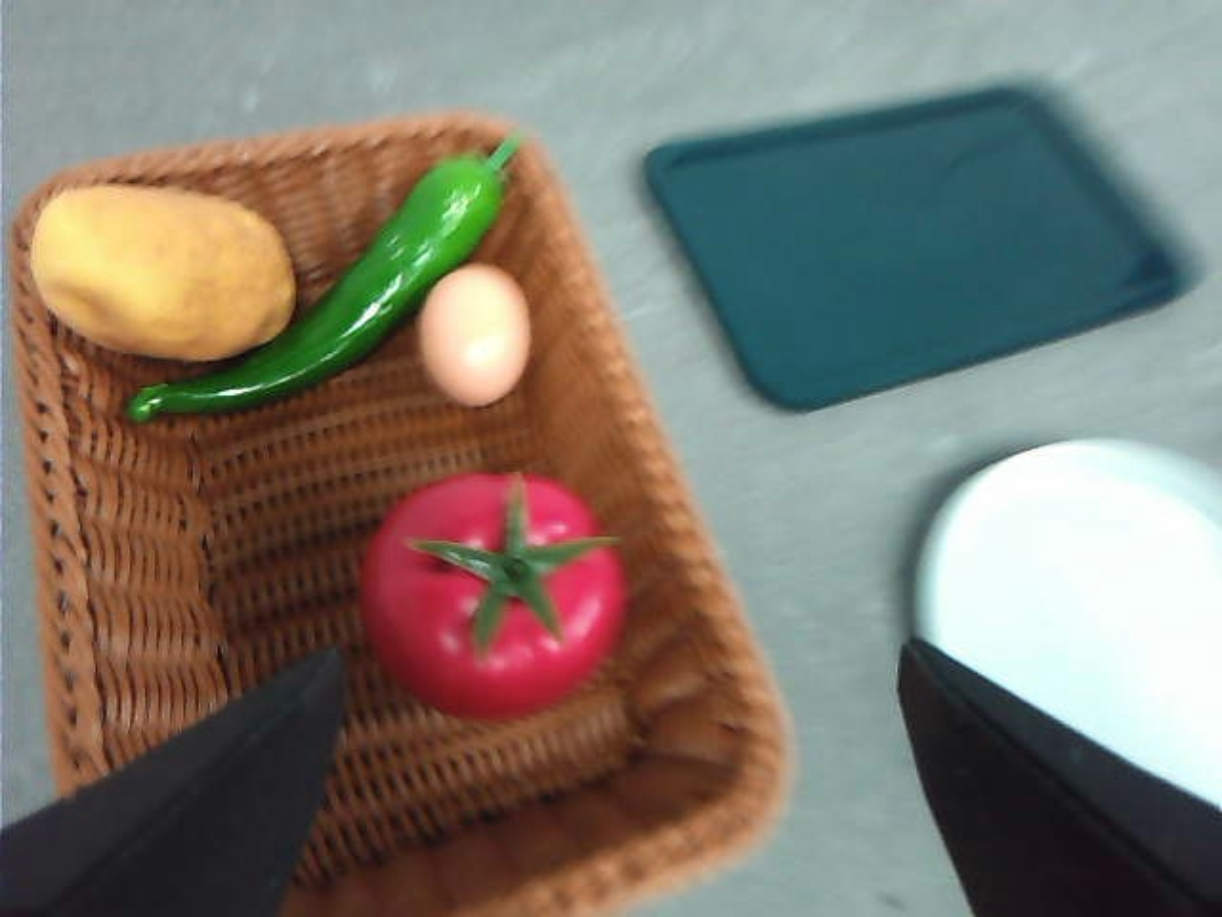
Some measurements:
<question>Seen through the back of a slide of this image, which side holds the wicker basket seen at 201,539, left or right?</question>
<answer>Right</answer>
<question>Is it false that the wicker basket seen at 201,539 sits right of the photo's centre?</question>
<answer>Yes</answer>
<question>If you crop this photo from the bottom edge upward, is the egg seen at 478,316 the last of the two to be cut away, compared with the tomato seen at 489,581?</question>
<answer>Yes</answer>
